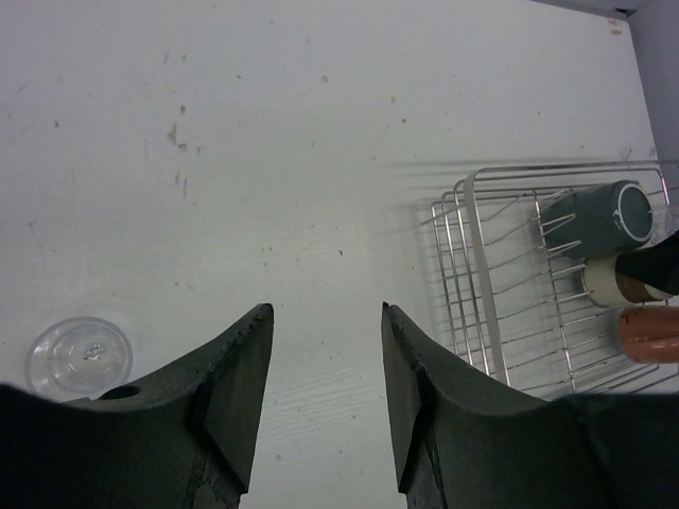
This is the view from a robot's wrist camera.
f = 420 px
1. how much farther is the point at (575, 165) compared to the point at (180, 139)
Report lengths in centimetres.
22.8
2. Distance of the point at (575, 165) relative to the point at (238, 478)? Report lengths in centimetres.
67.0
3. Give an estimate of the distance between the point at (180, 139) and the point at (431, 92). Report lengths in centimetres.
31.6
4. what is distance of the point at (158, 35) to the camera
Report lengths in centimetres.
39.9
5. What is the range offset of the point at (241, 112) behind the point at (238, 478)? Report lengths in centimetres.
32.0
6. When you look at this picture and think about how far things are from the camera, which would you say is nearer, the point at (206, 388) or the point at (431, 92)?
point at (206, 388)
7. Q: distance between the point at (158, 35) and the point at (241, 112)? Report lengths in centimetres.
10.4
